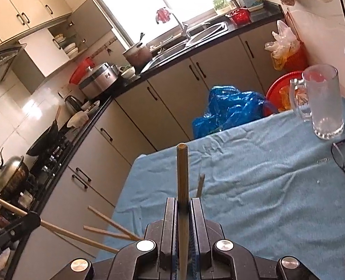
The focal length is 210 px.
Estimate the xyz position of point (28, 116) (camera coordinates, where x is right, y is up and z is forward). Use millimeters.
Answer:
(-1207, 206, 1471)

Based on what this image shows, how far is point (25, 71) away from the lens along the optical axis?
1.38 metres

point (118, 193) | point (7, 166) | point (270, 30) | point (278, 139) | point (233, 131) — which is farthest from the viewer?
point (118, 193)

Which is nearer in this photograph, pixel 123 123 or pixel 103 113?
pixel 103 113

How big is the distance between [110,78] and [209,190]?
1.46 meters

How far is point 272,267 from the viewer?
0.06m

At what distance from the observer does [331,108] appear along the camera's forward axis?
0.34m

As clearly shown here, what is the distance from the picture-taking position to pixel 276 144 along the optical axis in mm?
465

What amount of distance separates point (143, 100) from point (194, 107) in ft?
1.34

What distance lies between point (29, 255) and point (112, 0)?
84.59 inches

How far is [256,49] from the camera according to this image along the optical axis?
1221 mm

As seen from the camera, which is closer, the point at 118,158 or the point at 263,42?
the point at 263,42

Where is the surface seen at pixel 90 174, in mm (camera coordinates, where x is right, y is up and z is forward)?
(-530, -215, 1273)

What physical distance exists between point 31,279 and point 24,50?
1.55 m

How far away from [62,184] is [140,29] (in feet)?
5.21

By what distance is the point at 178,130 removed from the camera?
1804mm

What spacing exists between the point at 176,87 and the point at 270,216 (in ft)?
4.30

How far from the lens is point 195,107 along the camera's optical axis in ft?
5.30

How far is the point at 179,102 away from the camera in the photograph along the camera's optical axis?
5.312 feet

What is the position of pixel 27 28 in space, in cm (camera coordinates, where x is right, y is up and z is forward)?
(-115.2, 88.8, 120.8)

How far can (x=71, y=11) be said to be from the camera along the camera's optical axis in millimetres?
1682

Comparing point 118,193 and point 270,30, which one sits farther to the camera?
point 118,193

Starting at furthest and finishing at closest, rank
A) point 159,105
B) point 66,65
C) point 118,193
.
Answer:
point 66,65, point 159,105, point 118,193
